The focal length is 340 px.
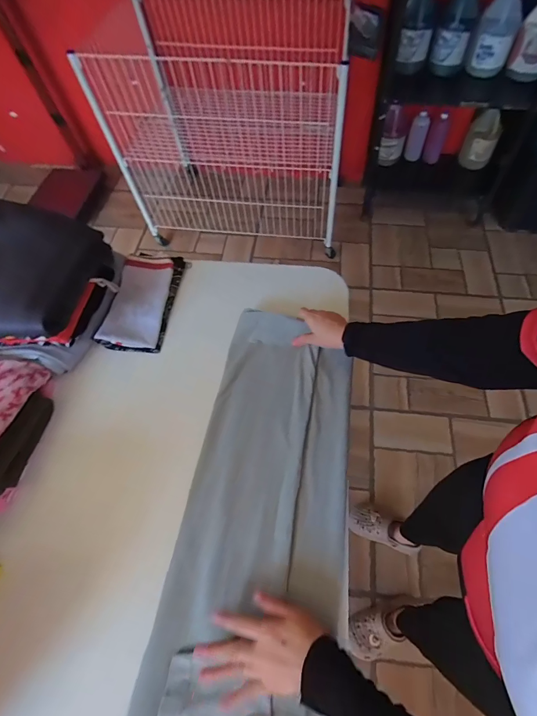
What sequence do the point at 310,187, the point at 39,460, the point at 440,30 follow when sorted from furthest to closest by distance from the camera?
the point at 310,187 > the point at 440,30 > the point at 39,460

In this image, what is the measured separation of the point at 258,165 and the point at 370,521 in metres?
1.363

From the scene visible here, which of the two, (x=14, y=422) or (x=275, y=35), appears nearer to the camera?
(x=14, y=422)

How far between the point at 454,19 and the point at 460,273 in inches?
39.70

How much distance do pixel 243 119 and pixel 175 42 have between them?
1.689ft

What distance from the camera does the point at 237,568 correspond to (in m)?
0.486

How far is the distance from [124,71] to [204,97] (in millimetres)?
269

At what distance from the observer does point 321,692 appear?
0.364 m

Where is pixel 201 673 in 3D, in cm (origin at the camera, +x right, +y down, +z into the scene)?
(-7.0, 35.1, 39.7)

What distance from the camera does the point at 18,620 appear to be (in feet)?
1.729

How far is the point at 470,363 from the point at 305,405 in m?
0.255

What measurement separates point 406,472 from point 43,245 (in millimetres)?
1204

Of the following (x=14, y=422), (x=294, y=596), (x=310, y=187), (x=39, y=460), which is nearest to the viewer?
(x=294, y=596)

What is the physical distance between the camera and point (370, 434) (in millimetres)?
1226

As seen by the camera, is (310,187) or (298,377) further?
(310,187)

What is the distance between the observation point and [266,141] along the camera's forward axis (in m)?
1.338

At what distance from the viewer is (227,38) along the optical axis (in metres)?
1.405

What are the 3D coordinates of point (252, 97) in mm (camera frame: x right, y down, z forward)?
(-48, -977, 1267)

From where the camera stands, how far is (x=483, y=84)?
4.495 ft

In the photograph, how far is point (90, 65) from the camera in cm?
111.9

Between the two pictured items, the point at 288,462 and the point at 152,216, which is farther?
the point at 152,216

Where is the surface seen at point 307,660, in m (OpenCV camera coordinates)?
(0.047, 0.334, 0.383)

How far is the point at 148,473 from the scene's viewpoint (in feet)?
2.269
